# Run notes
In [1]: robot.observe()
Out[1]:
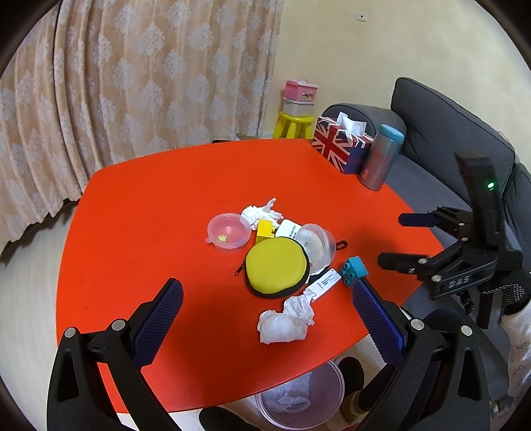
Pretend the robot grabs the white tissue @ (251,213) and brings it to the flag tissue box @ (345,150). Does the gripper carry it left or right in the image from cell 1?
right
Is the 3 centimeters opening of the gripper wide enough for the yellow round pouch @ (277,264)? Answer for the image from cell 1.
no
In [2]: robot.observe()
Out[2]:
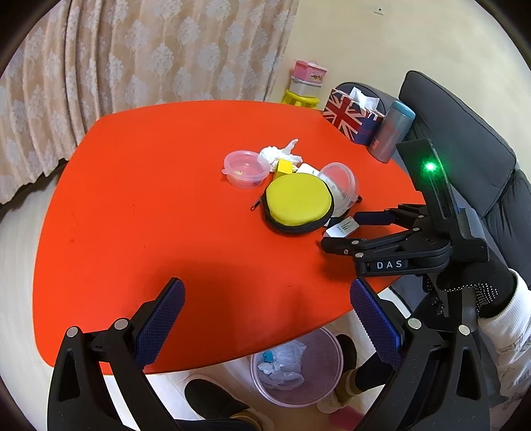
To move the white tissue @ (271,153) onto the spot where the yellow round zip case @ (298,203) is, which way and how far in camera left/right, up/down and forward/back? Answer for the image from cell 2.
right 2.6 centimeters / down 7.6 centimeters / back 6.0 centimeters
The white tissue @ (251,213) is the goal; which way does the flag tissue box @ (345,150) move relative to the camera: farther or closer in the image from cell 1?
closer
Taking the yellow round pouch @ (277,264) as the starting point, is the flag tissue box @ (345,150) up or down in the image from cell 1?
up
